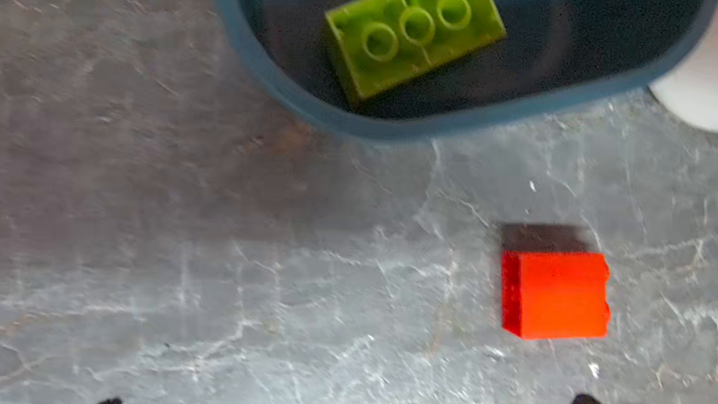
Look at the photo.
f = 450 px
Could you tell me the width of the red brick at (556, 294)? Tell me briefly. Probably around 1.6 inches.
Work out how far the red brick at (556, 294) is from the camera's viewpoint. Tell me briefly. About 7.1 inches from the camera.
